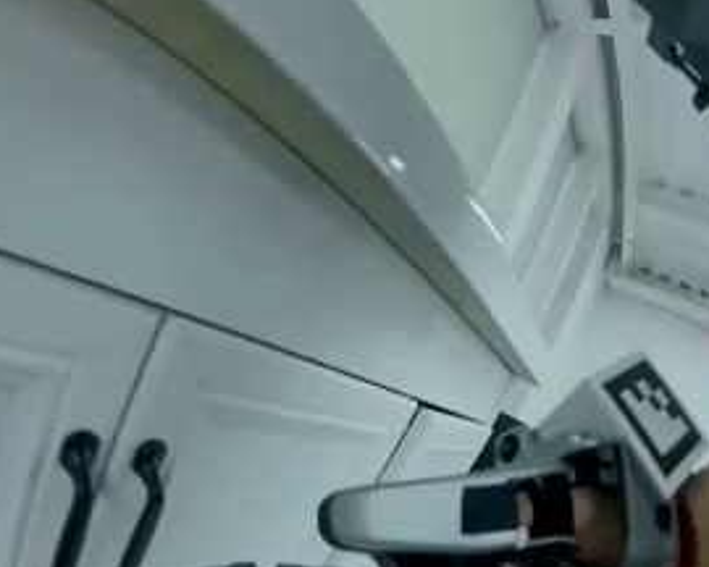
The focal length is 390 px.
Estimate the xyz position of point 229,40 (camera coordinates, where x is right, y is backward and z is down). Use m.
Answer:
(-0.037, -0.120, -0.081)

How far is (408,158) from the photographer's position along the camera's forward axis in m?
0.193

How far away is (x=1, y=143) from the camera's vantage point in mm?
94

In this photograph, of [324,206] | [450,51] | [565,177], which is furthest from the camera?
[565,177]

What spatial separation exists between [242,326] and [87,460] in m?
0.100

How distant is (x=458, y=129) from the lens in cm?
152.9

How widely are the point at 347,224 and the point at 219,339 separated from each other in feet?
0.321

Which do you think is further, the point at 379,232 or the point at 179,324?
the point at 379,232

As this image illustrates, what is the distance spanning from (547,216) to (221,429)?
8.853 feet

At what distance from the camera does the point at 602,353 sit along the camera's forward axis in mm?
3570

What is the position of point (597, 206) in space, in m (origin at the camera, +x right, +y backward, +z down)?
(1.945, -3.107, -0.673)

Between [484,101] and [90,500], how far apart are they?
6.011ft

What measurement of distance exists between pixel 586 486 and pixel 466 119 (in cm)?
160.7

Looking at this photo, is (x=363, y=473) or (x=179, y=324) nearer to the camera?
(x=179, y=324)

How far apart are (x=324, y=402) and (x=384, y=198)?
146mm

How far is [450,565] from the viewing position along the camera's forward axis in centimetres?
14.0

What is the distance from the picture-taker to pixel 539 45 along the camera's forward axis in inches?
74.86

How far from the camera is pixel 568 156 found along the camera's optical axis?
2528 millimetres

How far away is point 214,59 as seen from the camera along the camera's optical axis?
0.130 metres

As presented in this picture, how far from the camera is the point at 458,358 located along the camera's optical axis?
0.430m

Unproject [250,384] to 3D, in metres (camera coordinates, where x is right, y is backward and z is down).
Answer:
(-0.057, -0.210, 0.056)

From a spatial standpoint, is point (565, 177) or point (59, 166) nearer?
point (59, 166)

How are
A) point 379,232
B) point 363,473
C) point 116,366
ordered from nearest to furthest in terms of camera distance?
point 116,366 → point 379,232 → point 363,473
